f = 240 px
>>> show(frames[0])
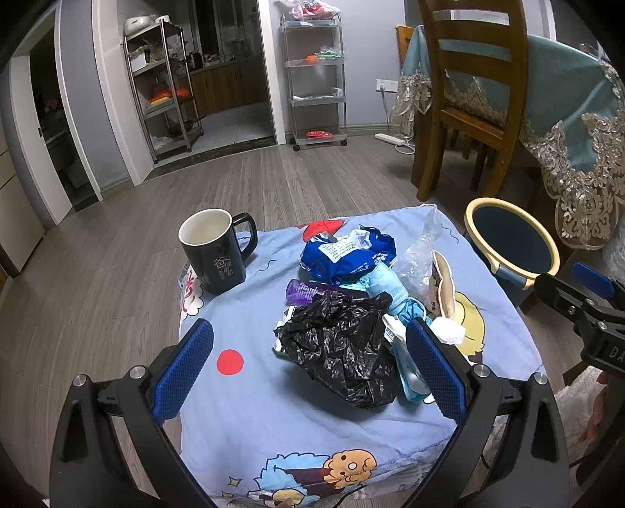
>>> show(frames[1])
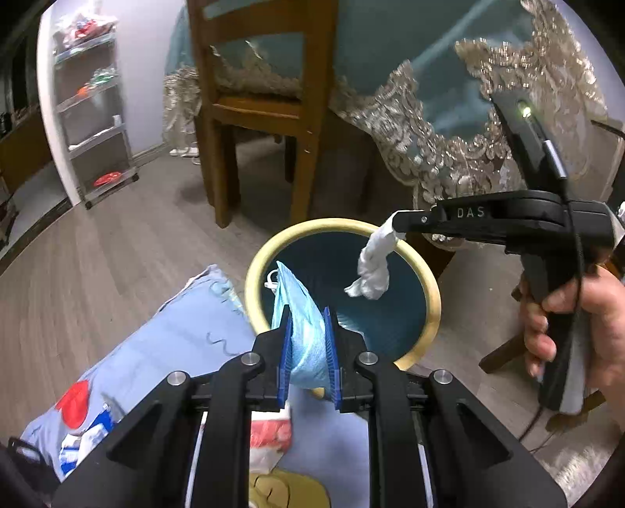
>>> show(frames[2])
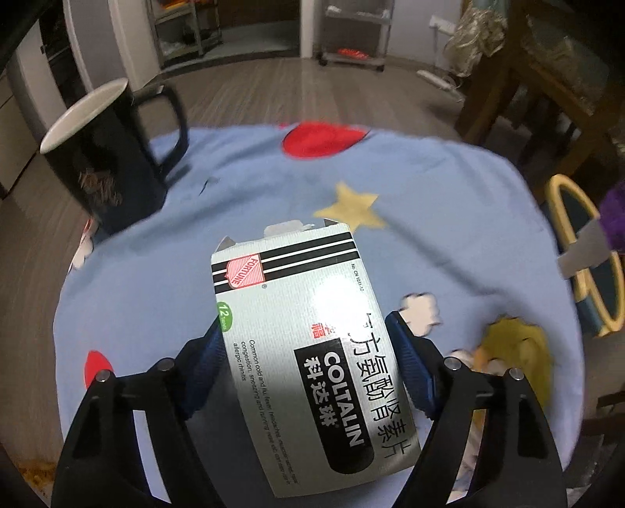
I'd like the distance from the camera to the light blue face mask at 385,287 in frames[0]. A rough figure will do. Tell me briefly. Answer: Looks like 0.27 meters.
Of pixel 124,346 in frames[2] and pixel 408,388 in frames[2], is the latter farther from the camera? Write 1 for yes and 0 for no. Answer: 0
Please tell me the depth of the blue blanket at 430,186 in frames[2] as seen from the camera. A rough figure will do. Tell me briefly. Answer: It's roughly 0.20 meters from the lens.
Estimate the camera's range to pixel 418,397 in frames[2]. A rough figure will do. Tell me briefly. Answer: Pixel 418,397 in frames[2] sits about 0.07 meters away.
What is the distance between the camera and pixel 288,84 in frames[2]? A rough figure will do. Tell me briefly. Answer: About 0.81 meters from the camera.
